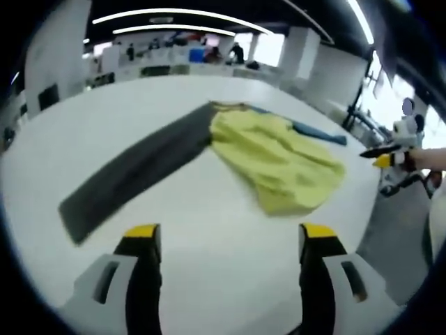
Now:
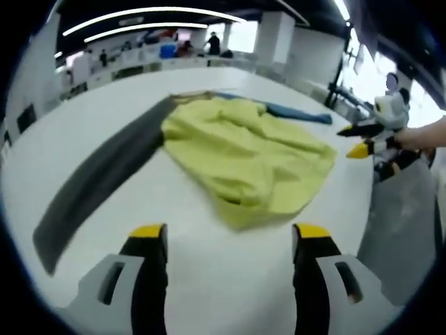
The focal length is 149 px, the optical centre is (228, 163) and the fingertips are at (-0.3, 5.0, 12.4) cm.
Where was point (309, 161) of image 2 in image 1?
[324, 173]
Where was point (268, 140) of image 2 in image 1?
[293, 153]
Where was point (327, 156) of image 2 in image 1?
[338, 171]
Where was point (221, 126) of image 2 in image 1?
[257, 136]
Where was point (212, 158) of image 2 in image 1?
[251, 160]
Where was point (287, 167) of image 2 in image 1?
[307, 175]
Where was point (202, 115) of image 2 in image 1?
[242, 124]
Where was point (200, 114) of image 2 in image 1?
[240, 123]
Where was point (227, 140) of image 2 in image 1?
[264, 148]
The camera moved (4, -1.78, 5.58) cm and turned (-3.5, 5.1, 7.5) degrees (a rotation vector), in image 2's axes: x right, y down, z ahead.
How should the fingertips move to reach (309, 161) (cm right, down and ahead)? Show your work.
In image 1: (324, 173)
Lens distortion: too large to triangulate
Depth ≈ 23.6 cm
Right of the camera ≈ 14.4 cm
Down from the camera ≈ -0.3 cm
From the fingertips = (right, down, depth) − fingertips = (14.4, -0.3, 23.6) − (-0.3, 5.0, 12.4) = (14.7, -5.3, 11.2) cm
If I closed now, would that point be between the fingertips? no
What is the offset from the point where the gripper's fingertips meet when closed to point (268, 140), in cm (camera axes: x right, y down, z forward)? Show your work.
In image 1: (293, 153)
Lens distortion: small
With the camera's turn undone = (293, 153) rotated by (3.5, -5.1, -7.5) degrees = (276, 137)
Disparity in x = 276 − 268 = 8 px, too small to triangulate
Depth ≈ 26.6 cm
Right of the camera ≈ 7.4 cm
Down from the camera ≈ -4.2 cm
From the fingertips = (right, down, depth) − fingertips = (7.4, -4.2, 26.6) − (-0.3, 5.0, 12.4) = (7.7, -9.2, 14.2) cm
If I closed now, would that point be between the fingertips? no
